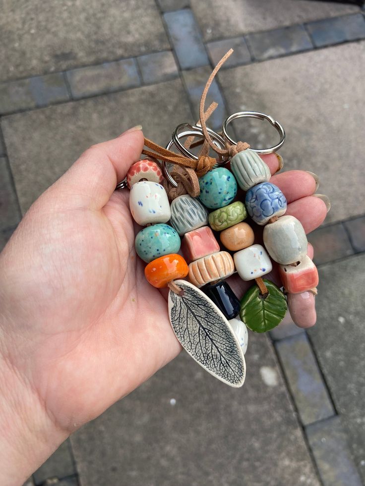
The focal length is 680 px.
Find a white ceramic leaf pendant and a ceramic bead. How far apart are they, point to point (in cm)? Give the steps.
White ceramic leaf pendant: pixel (206, 334), depth: about 30.4 cm
Ceramic bead: pixel (285, 240), depth: about 30.2 cm
Gap in the image plane: about 5.5 cm
Depth gap = 30.4 - 30.2 = 0.2 cm
Straight-line distance = sqrt(gap in the image plane^2 + depth gap^2) = sqrt(5.5^2 + 0.2^2) = 5.5 cm
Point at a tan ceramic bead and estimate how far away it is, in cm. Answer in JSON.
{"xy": [211, 268], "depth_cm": 30.2}
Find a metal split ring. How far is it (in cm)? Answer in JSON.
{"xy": [187, 152], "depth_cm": 31.9}
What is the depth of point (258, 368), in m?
0.40
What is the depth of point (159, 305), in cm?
31.6
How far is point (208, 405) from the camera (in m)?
0.39
